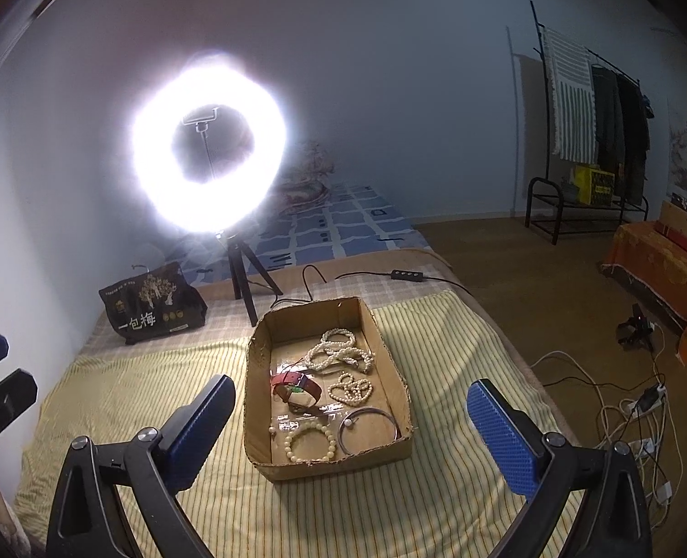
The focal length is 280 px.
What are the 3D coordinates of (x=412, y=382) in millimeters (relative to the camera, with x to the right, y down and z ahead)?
(94, 140, 356)

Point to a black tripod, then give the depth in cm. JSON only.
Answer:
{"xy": [242, 280], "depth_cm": 52.8}

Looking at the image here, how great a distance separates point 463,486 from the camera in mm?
213

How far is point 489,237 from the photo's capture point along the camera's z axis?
161.2 cm

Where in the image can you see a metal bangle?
(368,429)

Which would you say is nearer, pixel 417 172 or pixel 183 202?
pixel 183 202

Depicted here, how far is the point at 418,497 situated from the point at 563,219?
2272mm

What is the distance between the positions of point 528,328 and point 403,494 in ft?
2.986

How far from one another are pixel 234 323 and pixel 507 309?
99.5cm

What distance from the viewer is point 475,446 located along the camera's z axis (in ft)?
0.840

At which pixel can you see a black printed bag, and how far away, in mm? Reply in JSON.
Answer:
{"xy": [153, 304], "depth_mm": 500}

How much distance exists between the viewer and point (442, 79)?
140.7cm

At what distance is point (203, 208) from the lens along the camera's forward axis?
461mm

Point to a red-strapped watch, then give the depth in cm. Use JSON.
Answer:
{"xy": [297, 386], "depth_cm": 31.0}

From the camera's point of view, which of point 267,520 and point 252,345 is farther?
point 252,345

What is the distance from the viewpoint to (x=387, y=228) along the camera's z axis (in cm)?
95.4

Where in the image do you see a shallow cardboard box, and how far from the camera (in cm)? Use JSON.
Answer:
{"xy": [260, 356], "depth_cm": 39.2}

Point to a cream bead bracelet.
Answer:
(310,443)

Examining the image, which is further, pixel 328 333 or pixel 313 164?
pixel 313 164

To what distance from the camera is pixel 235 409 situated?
1.134 ft

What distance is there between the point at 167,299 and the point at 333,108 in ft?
4.874

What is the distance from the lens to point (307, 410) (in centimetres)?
33.5

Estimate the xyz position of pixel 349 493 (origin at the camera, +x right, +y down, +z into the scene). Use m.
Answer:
(0.005, 0.225, 0.233)
